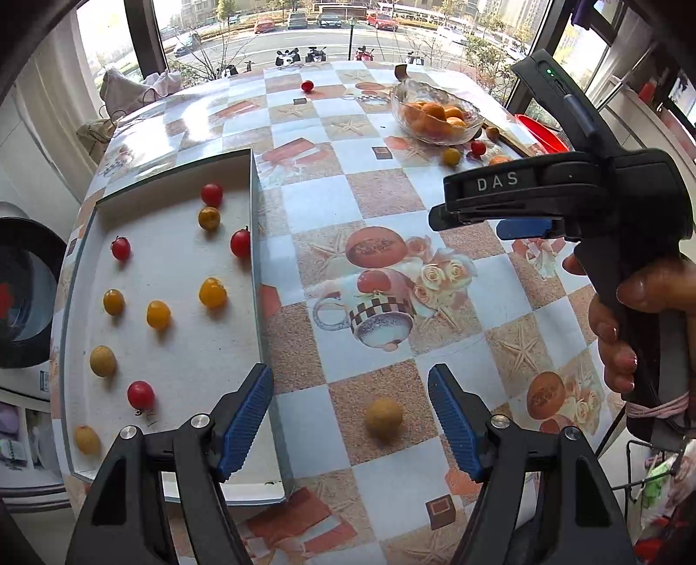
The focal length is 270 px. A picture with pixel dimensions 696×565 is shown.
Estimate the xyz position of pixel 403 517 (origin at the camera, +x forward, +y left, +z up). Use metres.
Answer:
(0.140, -0.037, -0.156)

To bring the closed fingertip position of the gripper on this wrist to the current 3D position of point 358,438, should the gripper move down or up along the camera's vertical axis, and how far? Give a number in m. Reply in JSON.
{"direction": "down", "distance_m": 0.062}

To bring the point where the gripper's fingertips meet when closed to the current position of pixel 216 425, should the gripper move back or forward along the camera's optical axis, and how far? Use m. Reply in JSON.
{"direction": "back", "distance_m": 0.060}

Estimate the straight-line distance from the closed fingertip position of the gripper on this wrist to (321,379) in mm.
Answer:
60

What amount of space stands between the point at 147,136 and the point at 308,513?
54.4cm

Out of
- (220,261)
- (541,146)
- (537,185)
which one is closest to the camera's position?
(537,185)

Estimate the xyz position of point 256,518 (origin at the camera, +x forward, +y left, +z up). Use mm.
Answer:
(133, 67, -157)

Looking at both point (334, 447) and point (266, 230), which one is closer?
point (334, 447)

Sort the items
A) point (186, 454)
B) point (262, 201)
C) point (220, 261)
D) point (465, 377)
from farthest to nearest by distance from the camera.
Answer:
point (262, 201), point (220, 261), point (465, 377), point (186, 454)

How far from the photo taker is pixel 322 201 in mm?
243

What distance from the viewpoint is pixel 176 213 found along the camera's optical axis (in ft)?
0.739

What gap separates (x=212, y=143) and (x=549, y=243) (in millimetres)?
439

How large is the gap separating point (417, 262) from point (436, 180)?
0.378 feet

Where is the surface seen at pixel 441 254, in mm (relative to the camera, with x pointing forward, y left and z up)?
(229, -81, 39)

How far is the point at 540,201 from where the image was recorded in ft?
0.315

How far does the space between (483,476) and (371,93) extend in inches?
19.02

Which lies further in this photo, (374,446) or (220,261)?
(220,261)

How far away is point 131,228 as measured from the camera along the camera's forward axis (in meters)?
0.216

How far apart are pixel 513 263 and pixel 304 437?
24.4 cm

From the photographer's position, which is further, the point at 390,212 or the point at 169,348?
the point at 390,212

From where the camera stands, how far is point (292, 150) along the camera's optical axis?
0.891 feet

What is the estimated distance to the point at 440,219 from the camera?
0.180m

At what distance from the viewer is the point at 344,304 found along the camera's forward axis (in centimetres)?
20.4

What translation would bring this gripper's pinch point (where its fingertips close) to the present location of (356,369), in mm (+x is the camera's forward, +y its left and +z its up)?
(56, -4, -16)

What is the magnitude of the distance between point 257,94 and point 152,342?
410 mm

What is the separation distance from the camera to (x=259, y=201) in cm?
23.9

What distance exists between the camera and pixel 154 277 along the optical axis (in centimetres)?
19.7
